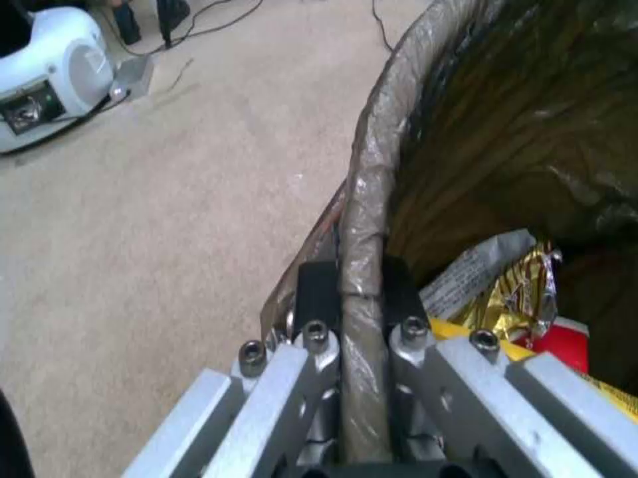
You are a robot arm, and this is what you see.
So how far away from us is the spot at (113,389) in this picture?

~59.5 cm

For this image, is the camera closer to the spot at (238,118) or not, when compared with the spot at (277,22)? Yes or no?

yes

What distance is the spot at (154,359) from the camera at?

~61.7 cm

How far off is the spot at (127,24) from whoever took this picture?

~156.6 cm

